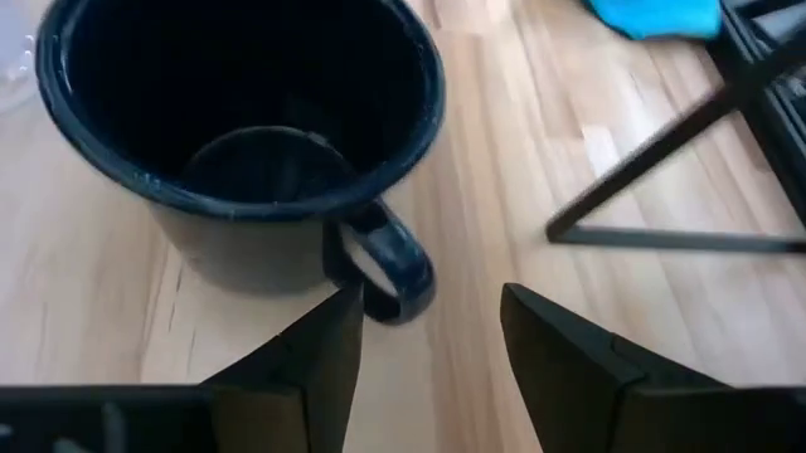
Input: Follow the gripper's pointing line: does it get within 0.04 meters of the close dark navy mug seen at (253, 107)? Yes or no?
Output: No.
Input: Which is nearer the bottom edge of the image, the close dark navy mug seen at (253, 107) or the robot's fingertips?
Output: The robot's fingertips.
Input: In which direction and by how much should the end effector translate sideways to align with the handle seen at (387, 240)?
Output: 0.014 meters left.
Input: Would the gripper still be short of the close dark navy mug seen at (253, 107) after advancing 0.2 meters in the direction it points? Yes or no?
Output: No.
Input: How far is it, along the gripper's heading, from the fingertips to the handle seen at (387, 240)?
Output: Approx. 0.011 meters.
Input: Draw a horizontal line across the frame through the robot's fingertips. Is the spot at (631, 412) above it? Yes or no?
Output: No.
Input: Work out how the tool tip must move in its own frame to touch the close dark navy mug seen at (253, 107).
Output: 0.078 meters left, 0.042 meters up, 0.098 meters forward.
